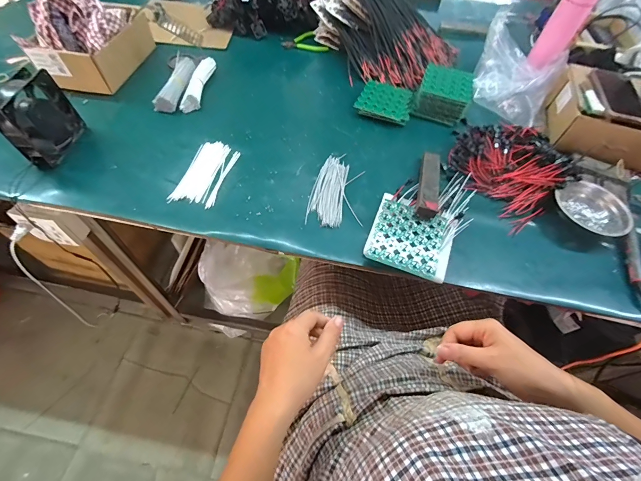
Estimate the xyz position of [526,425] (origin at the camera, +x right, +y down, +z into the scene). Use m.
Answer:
(0.160, 0.144, 0.245)

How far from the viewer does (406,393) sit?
38.6 cm

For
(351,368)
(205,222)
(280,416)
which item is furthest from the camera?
(205,222)

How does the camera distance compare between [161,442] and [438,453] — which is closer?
[438,453]

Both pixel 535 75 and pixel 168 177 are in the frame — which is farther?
pixel 535 75

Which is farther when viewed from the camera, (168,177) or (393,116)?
(393,116)

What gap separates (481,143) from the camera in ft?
2.071

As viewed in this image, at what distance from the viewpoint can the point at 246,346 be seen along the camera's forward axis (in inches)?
43.91

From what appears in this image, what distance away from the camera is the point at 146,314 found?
1.152m

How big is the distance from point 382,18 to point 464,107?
29.2 cm

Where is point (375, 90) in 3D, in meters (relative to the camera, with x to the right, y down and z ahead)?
(0.129, -0.350, 0.740)

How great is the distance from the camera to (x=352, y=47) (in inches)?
31.37

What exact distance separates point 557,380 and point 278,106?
679mm

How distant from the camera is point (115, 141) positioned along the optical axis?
2.041ft

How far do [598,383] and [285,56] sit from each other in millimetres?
1020

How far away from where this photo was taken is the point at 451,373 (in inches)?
17.22

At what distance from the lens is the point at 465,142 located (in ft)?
2.115

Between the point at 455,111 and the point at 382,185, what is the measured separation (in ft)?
0.893

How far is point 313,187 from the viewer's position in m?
0.589

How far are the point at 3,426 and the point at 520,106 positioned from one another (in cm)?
166.6

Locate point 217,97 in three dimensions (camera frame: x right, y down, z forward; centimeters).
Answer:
(-23.2, -32.1, 71.0)

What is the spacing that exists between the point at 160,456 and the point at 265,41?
1219 millimetres

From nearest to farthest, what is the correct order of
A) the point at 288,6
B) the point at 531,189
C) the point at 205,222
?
the point at 205,222 < the point at 531,189 < the point at 288,6
